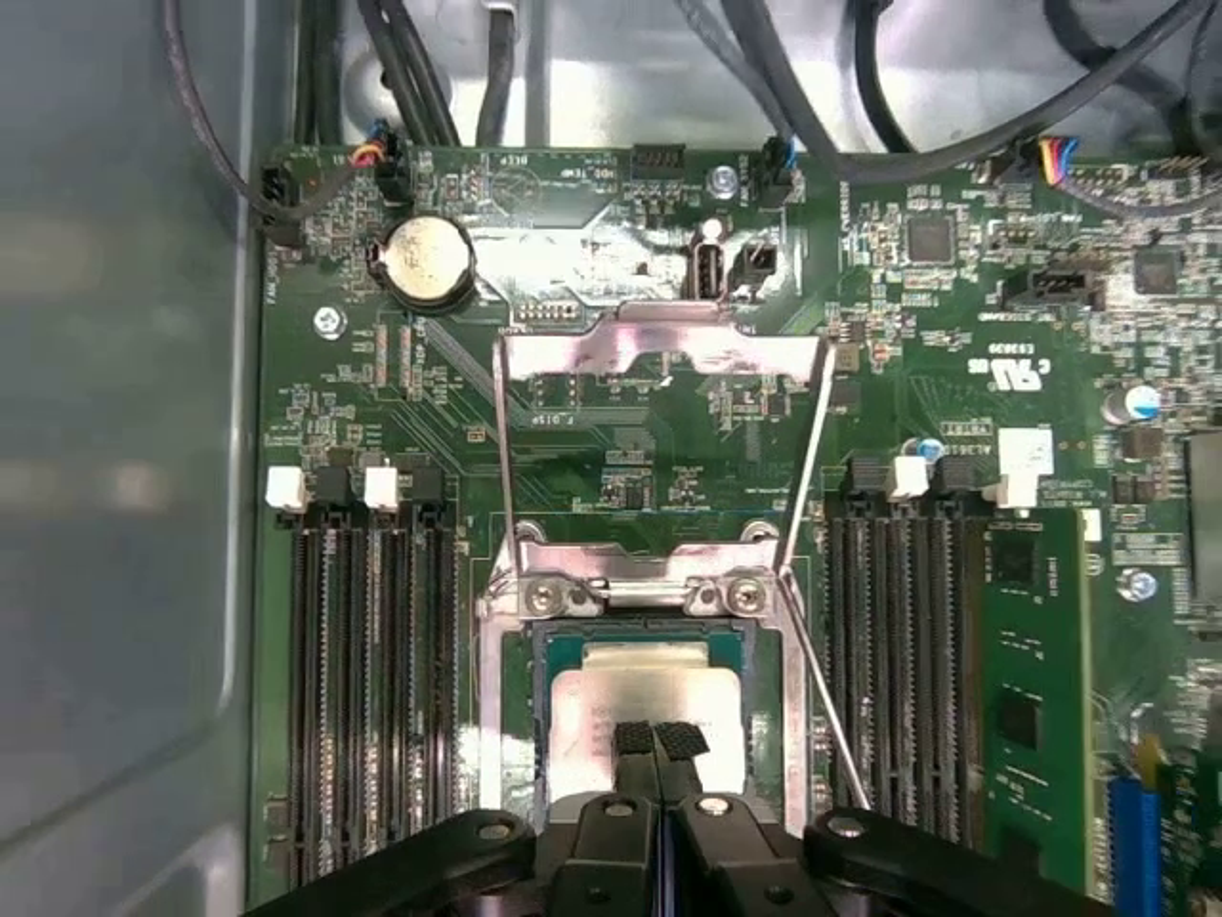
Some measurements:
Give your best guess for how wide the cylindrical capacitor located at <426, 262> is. 2.3 cm.
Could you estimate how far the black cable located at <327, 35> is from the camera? 20.0 cm.
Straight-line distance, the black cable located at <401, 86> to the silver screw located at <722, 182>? 8.6 cm.
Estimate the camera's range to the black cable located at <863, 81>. 19.5 cm.
